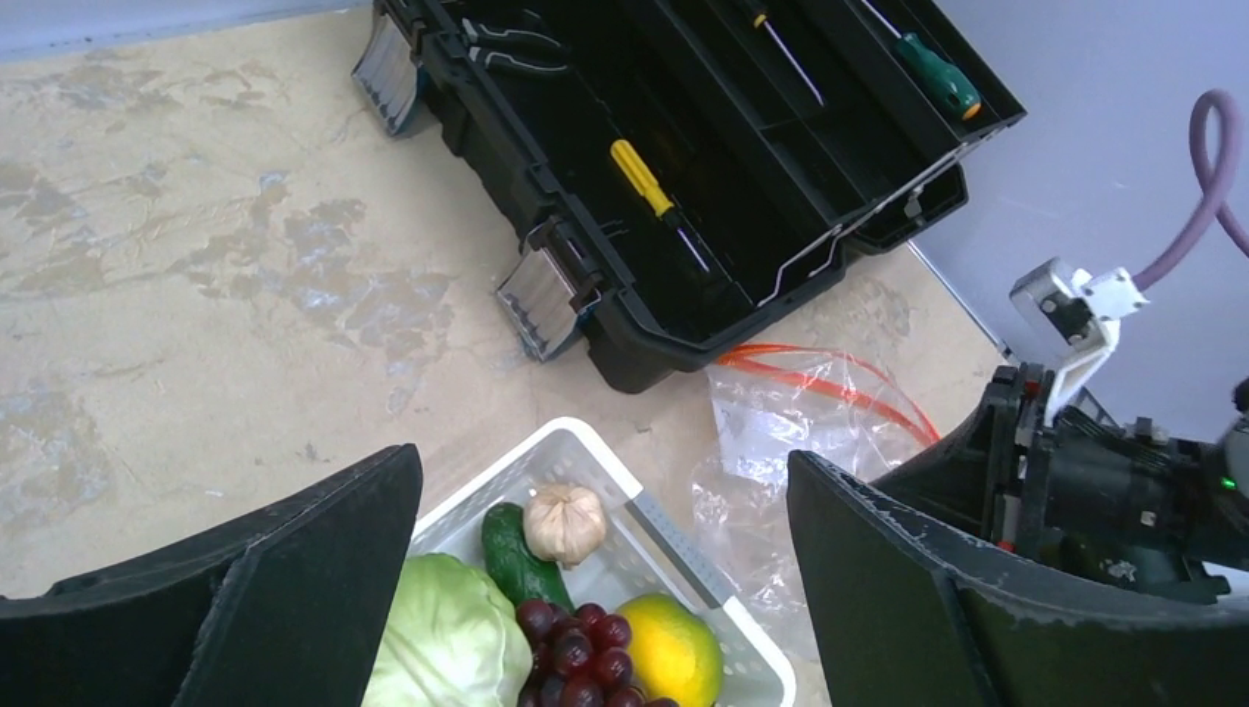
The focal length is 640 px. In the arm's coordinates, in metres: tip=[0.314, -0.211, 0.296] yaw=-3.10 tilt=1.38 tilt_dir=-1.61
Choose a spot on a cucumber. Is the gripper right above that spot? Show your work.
Cucumber: pixel (526, 578)
Where the gripper would land: (470, 589)
Offset right in the image ≈ 0.040 m
Offset up in the image ≈ 0.018 m
Image right, in the arm's axes = (cos(yaw), sin(yaw)) = (cos(-3.10), sin(-3.10)) = (-0.999, -0.042)
Image up, in the arm's axes = (-sin(yaw), cos(yaw)) = (0.042, -0.999)
Move = offset right * image right + offset up * image up = 0.040 * (-0.999, -0.042) + 0.018 * (0.042, -0.999) = (-0.039, -0.020) m
New position = tip + move = (0.314, -0.211) + (-0.039, -0.020) = (0.275, -0.231) m
Length of the move = sqrt((-0.039)^2 + (-0.020)^2) = 0.044 m
Lined up (within 0.02 m)? 0.044 >= 0.02, so no
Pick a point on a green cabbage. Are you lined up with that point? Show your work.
Green cabbage: pixel (452, 651)
Where the gripper would land: (470, 589)
Offset right in the image ≈ -0.006 m
Offset up in the image ≈ -0.028 m
Image right, in the arm's axes = (cos(yaw), sin(yaw)) = (cos(-3.10), sin(-3.10)) = (-0.999, -0.042)
Image up, in the arm's axes = (-sin(yaw), cos(yaw)) = (0.042, -0.999)
Move = offset right * image right + offset up * image up = -0.006 * (-0.999, -0.042) + (-0.028) * (0.042, -0.999) = (0.005, 0.028) m
New position = tip + move = (0.314, -0.211) + (0.005, 0.028) = (0.319, -0.183) m
Length of the move = sqrt(0.005^2 + 0.028^2) = 0.028 m
Lined up (within 0.02 m)? 0.028 >= 0.02, so no
